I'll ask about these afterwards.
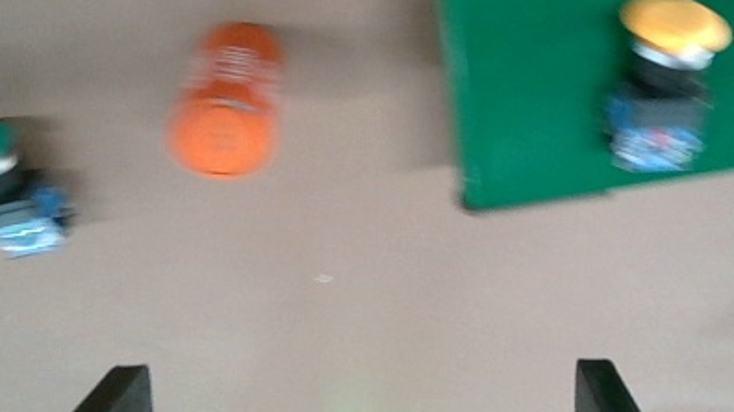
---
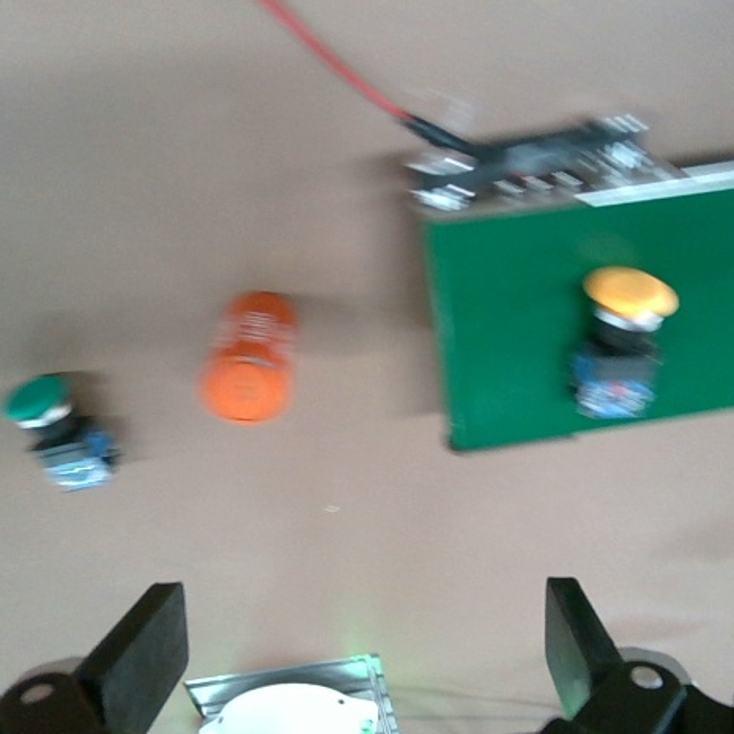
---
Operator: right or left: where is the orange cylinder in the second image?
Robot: left
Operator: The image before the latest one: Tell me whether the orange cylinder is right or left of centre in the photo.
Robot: left
